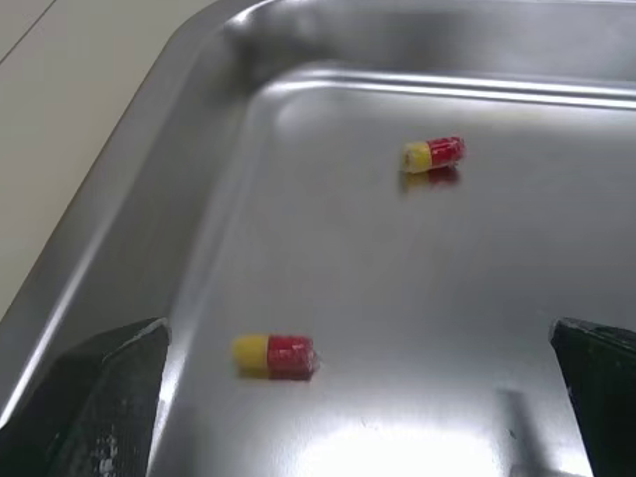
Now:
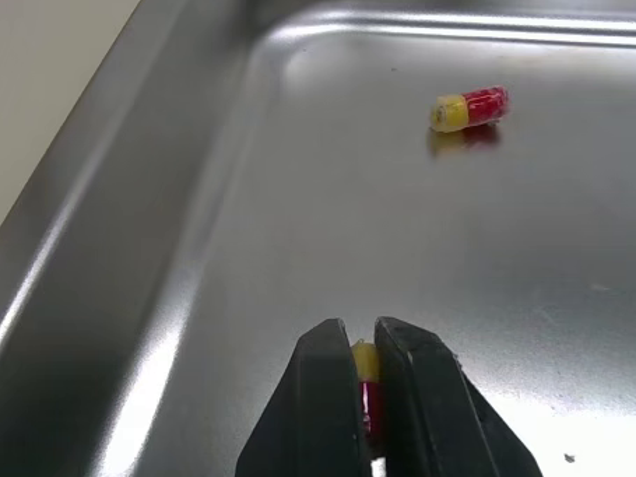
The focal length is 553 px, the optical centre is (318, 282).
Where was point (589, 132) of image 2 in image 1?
[532, 174]
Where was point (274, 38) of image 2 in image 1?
[268, 91]
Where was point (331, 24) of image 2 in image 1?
[317, 80]
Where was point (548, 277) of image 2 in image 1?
[498, 291]
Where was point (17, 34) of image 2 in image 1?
[37, 82]
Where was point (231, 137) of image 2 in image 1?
[231, 175]
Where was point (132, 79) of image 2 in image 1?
[150, 125]
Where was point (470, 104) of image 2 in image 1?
[433, 149]
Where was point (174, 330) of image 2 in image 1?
[185, 336]
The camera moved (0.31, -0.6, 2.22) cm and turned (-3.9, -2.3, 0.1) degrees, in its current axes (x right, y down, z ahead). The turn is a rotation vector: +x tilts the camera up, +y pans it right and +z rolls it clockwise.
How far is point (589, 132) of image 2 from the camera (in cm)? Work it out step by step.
In image 1: (532, 174)
Lens distortion: small
With the camera's turn undone = (532, 174) rotated by (3.9, 2.3, -0.1) degrees = (561, 132)
Shift in x = 561 - 589 = -28 px
Pixels from centre = 561 - 318 = 243 px
Depth = (focal length * move right - pixels from centre * move ahead) / shift = (553 * 0.31 - 243 * 2.22) / (-28) = (171.43 - 539.46) / (-28) = -368.03 / (-28) = 13.1 cm
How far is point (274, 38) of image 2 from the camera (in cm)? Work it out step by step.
In image 1: (268, 91)
Lens distortion: small
With the camera's turn undone = (268, 91) rotated by (3.9, 2.3, -0.1) degrees = (289, 48)
Shift in x = 289 - 274 = 15 px
Pixels from centre = 289 - 318 = -29 px
Depth = (focal length * move right - pixels from centre * move ahead) / shift = (553 * 0.31 - (-29) * 2.22) / 15 = (171.43 - (-64.38)) / 15 = 235.81 / 15 = 15.7 cm
